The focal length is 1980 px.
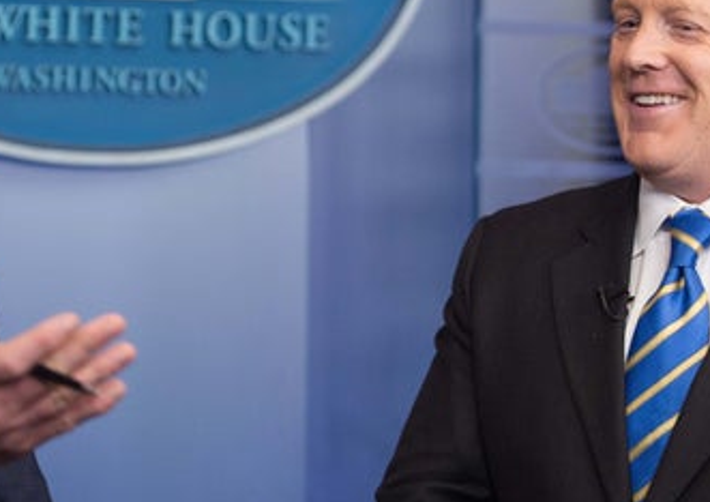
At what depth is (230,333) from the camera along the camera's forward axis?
3845 mm

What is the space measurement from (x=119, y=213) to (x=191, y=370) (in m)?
0.34

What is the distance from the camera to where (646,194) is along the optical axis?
246 cm

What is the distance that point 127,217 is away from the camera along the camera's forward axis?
3.82 metres

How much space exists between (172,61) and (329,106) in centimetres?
32

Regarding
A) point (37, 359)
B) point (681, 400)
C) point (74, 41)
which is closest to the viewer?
point (37, 359)

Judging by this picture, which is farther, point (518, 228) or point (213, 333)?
point (213, 333)

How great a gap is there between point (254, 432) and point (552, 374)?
62.1 inches

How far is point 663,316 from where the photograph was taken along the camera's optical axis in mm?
2347

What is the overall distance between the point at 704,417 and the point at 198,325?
5.71 ft

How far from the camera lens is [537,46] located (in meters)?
3.99

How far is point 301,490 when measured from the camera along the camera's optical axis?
152 inches

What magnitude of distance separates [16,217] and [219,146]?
414 mm

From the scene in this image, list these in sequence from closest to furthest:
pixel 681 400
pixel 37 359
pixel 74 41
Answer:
1. pixel 37 359
2. pixel 681 400
3. pixel 74 41

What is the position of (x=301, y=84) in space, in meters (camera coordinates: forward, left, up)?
(3.86, 0.10, 0.32)

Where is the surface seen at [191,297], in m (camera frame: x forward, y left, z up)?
(3.84, 0.32, -0.09)

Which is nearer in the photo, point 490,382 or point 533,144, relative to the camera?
point 490,382

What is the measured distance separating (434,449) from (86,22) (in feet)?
5.46

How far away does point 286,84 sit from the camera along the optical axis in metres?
3.86

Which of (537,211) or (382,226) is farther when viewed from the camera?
(382,226)

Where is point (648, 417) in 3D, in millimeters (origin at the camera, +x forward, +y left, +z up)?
(2303, -337, -191)

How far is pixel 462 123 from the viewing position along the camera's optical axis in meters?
3.96

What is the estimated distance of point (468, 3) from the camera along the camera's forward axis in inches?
156
